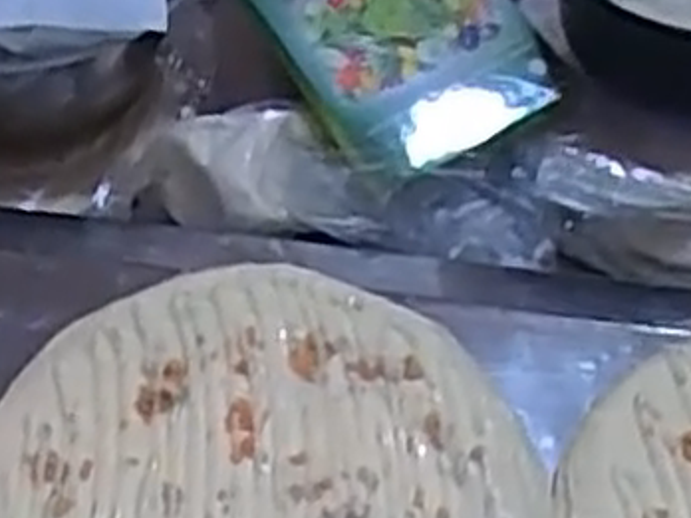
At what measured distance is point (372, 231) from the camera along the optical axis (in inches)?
25.99

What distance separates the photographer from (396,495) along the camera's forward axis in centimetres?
50.0

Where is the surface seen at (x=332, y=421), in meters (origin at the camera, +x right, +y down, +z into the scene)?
(-0.005, 0.060, 0.523)

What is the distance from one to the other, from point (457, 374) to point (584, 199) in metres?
0.179

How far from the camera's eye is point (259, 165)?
683mm

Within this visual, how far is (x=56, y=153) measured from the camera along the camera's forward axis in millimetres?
733

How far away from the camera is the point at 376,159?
66.0 cm

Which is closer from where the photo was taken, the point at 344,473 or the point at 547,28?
the point at 344,473

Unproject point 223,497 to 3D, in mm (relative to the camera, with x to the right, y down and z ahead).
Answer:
(-44, 85, 502)

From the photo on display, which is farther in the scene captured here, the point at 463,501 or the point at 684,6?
the point at 684,6

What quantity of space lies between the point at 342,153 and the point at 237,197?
64 mm

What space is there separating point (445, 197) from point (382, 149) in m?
0.040

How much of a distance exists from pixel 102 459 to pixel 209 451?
39 millimetres

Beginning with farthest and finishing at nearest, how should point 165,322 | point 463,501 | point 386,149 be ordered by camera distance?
point 386,149, point 165,322, point 463,501

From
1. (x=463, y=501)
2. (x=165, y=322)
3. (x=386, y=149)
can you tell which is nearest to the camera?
(x=463, y=501)

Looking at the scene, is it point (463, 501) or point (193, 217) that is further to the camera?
point (193, 217)

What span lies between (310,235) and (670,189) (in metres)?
0.174

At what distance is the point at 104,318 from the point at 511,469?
0.552 feet

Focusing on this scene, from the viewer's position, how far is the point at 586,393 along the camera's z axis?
57.0 centimetres

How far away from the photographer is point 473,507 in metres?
0.499

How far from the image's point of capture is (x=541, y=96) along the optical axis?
68.5cm

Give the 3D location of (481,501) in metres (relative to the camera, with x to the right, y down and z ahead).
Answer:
(0.048, 0.086, 0.501)

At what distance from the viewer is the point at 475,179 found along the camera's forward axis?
0.673 meters
